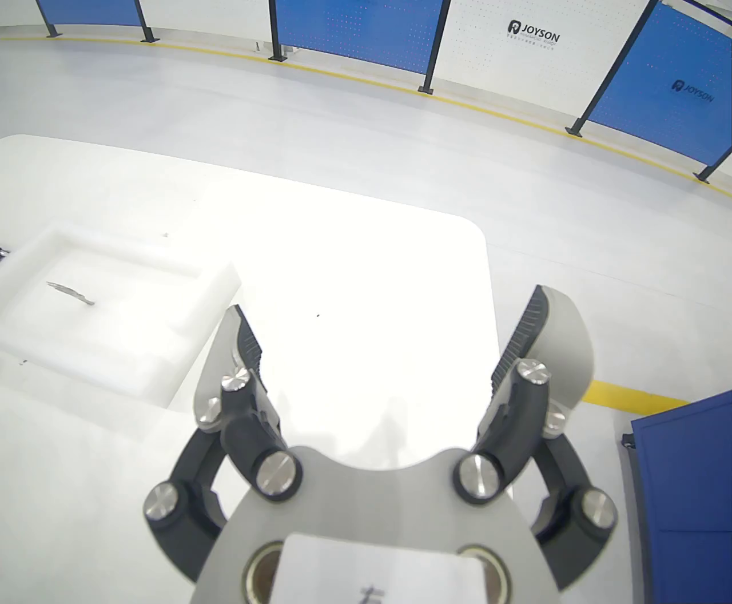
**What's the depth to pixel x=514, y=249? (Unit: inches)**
It's about 57.5 inches away.

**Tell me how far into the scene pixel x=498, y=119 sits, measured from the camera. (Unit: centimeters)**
The camera is 234.3 centimeters from pixel x=498, y=119.

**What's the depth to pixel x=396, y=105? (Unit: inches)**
About 88.8 inches from the camera.

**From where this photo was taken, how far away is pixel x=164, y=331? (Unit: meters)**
Depth: 0.289 meters.

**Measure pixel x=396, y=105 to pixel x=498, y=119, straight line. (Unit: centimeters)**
The distance is about 90.6 centimeters.

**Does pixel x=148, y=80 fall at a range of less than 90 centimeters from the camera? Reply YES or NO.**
NO.

